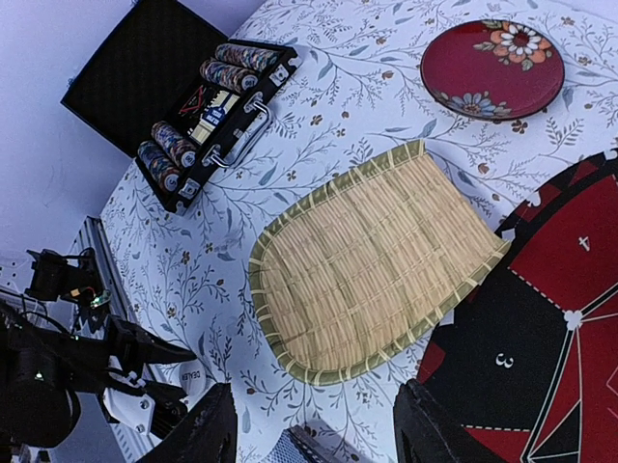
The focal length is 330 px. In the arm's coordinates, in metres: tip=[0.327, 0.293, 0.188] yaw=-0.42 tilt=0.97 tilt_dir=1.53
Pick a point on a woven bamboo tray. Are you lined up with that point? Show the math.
Woven bamboo tray: pixel (359, 269)
Spot straight below the gripper: (422, 375)
Error right in the picture ≈ -0.045 m
Error up in the picture ≈ 0.097 m
Picture right, in the arm's axes = (cos(yaw), sin(yaw)) = (cos(-0.42), sin(-0.42)) = (0.913, -0.408)
Picture up, in the arm's axes = (-sin(yaw), cos(yaw)) = (0.408, 0.913)
Move = error right * picture right + error up * picture up = -0.045 * (0.913, -0.408) + 0.097 * (0.408, 0.913) = (-0.002, 0.107) m
Target = tip + move = (0.327, 0.293) + (-0.002, 0.107) = (0.325, 0.400) m
Distance to move = sqrt((-0.002)^2 + 0.107^2) = 0.107 m
Lined up (within 0.02 m)? 0.107 >= 0.02, so no
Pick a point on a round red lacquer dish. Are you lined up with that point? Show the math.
Round red lacquer dish: pixel (492, 69)
Spot straight below the gripper: (422, 375)
Error right in the picture ≈ 0.134 m
Error up in the picture ≈ 0.278 m
Picture right, in the arm's axes = (cos(yaw), sin(yaw)) = (cos(-0.42), sin(-0.42)) = (0.913, -0.408)
Picture up, in the arm's axes = (-sin(yaw), cos(yaw)) = (0.408, 0.913)
Move = error right * picture right + error up * picture up = 0.134 * (0.913, -0.408) + 0.278 * (0.408, 0.913) = (0.236, 0.199) m
Target = tip + move = (0.327, 0.293) + (0.236, 0.199) = (0.563, 0.492) m
Distance to move = sqrt(0.236^2 + 0.199^2) = 0.309 m
Lined up (within 0.02 m)? 0.309 >= 0.02, so no
